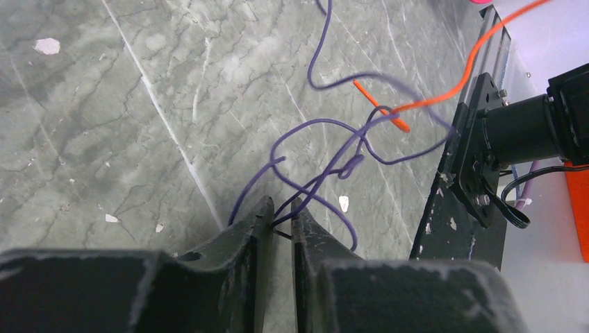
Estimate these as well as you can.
Question: Estimate the camera's range to the surface at (317, 130).
Answer: I'd say 18.6cm.

Question: What is the distance between the camera and the surface at (277, 77)?
Answer: Around 17.5cm.

Question: Guess how far the surface at (281, 272) is from the lens.
Answer: 15.1cm from the camera.

Question: Say the depth of the surface at (207, 16).
Answer: 15.5cm, roughly.

Question: Tell me the distance between the surface at (207, 16) and the surface at (535, 273).
Answer: It's about 44.5cm.

Question: Not the pixel distance, the real one: how far is the surface at (277, 77) from the surface at (271, 39)?
Answer: Just about 2.4cm.

